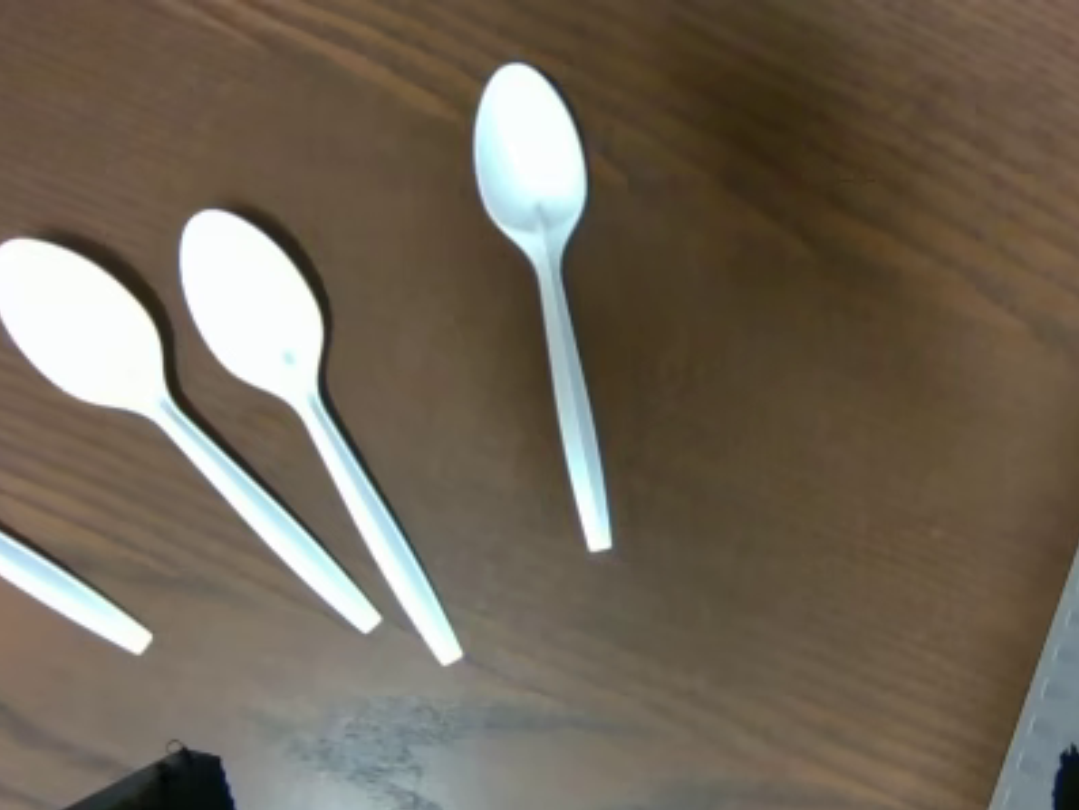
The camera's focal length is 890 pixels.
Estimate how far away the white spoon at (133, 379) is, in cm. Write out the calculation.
Real size ≈ 17.2 cm
Endpoints: (0, 246), (377, 623)
Apparent size = √((377 - 0)² + (623 - 246)²) = 533 px
Depth = focal length × real size / apparent size = 890 × 17.2 / 533 = 28.7 cm
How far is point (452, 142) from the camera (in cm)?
31.2
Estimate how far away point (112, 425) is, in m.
0.29
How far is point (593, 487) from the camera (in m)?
0.31
